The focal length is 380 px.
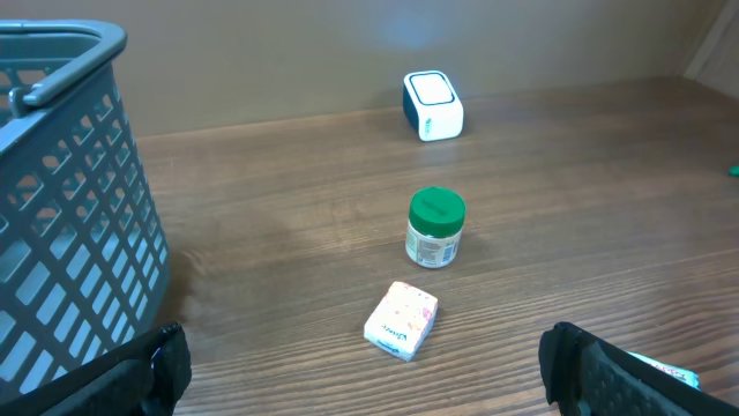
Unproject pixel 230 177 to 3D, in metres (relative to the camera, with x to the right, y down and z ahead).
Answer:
(-0.235, -0.053, 0.624)

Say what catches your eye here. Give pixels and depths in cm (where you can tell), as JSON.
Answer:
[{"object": "grey-blue mesh basket", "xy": [69, 231]}, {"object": "green-lidded jar", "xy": [435, 227], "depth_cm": 43.1}, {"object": "small pink box", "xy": [402, 320], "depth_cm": 39.8}]

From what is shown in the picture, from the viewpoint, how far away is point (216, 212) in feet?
1.837

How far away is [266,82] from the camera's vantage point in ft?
2.359

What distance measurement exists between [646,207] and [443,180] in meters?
0.310

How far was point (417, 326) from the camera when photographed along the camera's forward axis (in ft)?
1.294

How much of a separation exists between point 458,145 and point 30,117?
61.0 centimetres

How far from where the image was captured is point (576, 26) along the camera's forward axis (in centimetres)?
79.6

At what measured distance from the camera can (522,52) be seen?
2.648 ft

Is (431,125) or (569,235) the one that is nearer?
(569,235)

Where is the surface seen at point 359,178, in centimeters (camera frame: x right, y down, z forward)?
(-1.9, -5.1, 62.1)

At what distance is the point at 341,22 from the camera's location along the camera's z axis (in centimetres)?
68.0

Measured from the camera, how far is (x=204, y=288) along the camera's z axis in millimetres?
457

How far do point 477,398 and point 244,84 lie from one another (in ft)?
2.119

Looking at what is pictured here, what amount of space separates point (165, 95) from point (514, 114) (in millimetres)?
689

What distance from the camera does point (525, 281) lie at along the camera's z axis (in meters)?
0.465

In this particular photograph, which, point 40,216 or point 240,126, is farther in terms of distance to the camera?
point 240,126

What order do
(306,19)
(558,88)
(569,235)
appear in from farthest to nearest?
(558,88), (306,19), (569,235)
